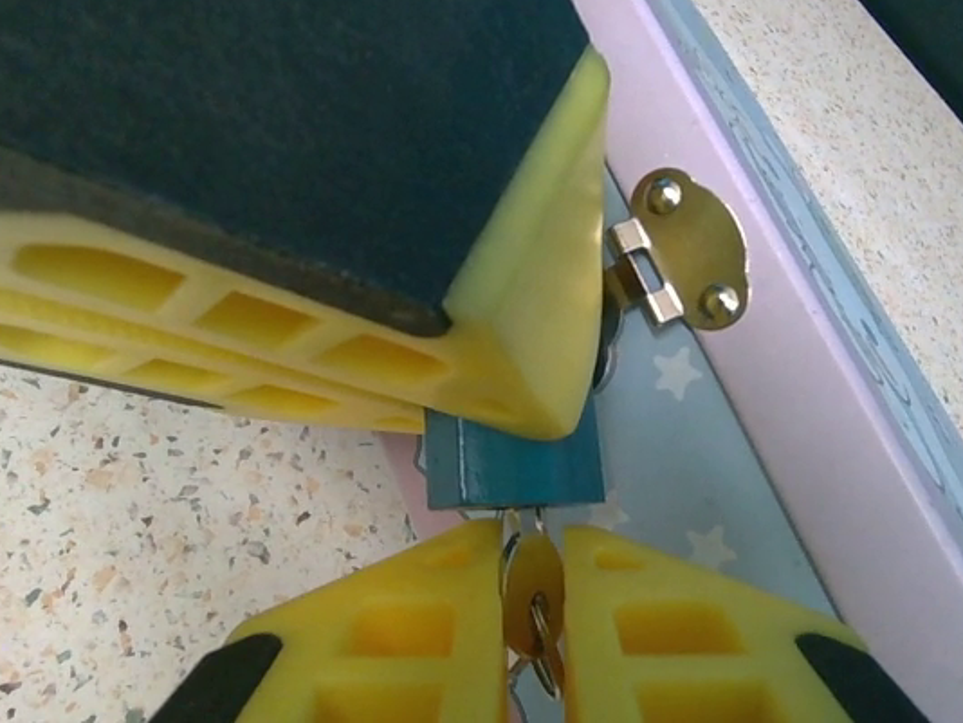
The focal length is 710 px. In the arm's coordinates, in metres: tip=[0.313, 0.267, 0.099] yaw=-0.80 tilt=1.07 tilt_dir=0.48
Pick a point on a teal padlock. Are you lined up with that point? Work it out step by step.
Teal padlock: at (513, 466)
Where the gripper would land if it went straight down: (534, 559)
Error right in the image ≈ -0.012 m
Error up in the image ≈ 0.006 m
Image right, in the arm's axes = (cos(yaw), sin(yaw)) = (cos(-0.80), sin(-0.80)) = (0.697, -0.717)
Image up, in the arm's axes = (-sin(yaw), cos(yaw)) = (0.717, 0.697)
Move = error right * image right + error up * image up = -0.012 * (0.697, -0.717) + 0.006 * (0.717, 0.697) = (-0.004, 0.013) m
New position = tip + move = (0.313, 0.267) + (-0.004, 0.013) = (0.309, 0.280) m
Length of the move = sqrt((-0.004)^2 + 0.013^2) = 0.014 m
Lined up (within 0.02 m)? 0.014 < 0.02, so yes
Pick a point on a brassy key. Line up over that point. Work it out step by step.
Brassy key: at (531, 588)
Where the gripper would land if it went straight down: (534, 559)
Error right in the image ≈ -0.004 m
Error up in the image ≈ -0.004 m
Image right, in the arm's axes = (cos(yaw), sin(yaw)) = (cos(-0.80), sin(-0.80)) = (0.697, -0.717)
Image up, in the arm's axes = (-sin(yaw), cos(yaw)) = (0.717, 0.697)
Move = error right * image right + error up * image up = -0.004 * (0.697, -0.717) + (-0.004) * (0.717, 0.697) = (-0.006, 0.000) m
New position = tip + move = (0.313, 0.267) + (-0.006, 0.000) = (0.307, 0.267) m
Length of the move = sqrt((-0.006)^2 + 0.000^2) = 0.006 m
Already lined up (within 0.02 m)? 0.006 < 0.02, so yes
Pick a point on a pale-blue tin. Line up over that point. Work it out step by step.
Pale-blue tin: at (792, 453)
Where the gripper would land if it went straight down: (534, 559)
Error right in the image ≈ 0.027 m
Error up in the image ≈ 0.012 m
Image right, in the arm's axes = (cos(yaw), sin(yaw)) = (cos(-0.80), sin(-0.80)) = (0.697, -0.717)
Image up, in the arm's axes = (-sin(yaw), cos(yaw)) = (0.717, 0.697)
Move = error right * image right + error up * image up = 0.027 * (0.697, -0.717) + 0.012 * (0.717, 0.697) = (0.027, -0.011) m
New position = tip + move = (0.313, 0.267) + (0.027, -0.011) = (0.340, 0.256) m
Length of the move = sqrt(0.027^2 + (-0.011)^2) = 0.029 m
Already lined up (within 0.02 m)? 0.029 >= 0.02, so no
